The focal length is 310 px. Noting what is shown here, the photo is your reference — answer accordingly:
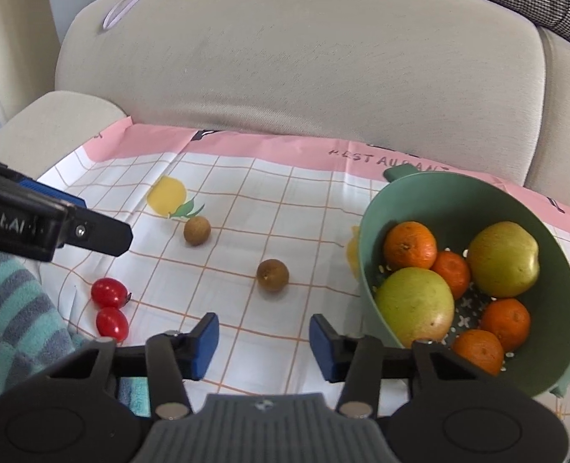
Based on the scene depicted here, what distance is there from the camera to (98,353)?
70 millimetres

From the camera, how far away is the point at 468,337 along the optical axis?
19.7 centimetres

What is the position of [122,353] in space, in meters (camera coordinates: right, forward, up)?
(-0.048, 0.079, -0.036)

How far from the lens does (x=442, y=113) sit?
0.405m

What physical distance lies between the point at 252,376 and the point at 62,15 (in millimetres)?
1097

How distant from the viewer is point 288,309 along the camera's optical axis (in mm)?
249

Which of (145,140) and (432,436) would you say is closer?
(432,436)

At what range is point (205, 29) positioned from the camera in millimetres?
422

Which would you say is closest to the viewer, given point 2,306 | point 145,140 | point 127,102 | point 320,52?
point 2,306

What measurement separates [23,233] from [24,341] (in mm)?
140

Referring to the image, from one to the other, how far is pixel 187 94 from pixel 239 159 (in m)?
0.199

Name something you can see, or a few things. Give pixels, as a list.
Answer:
- green bowl (554, 258)

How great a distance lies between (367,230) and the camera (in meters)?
0.221

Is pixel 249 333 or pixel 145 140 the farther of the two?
pixel 145 140

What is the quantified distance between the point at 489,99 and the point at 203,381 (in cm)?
51.6

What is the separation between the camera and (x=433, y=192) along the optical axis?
254mm

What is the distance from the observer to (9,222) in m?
0.067

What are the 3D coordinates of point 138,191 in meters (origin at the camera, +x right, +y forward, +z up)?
(-0.175, 0.348, 0.049)
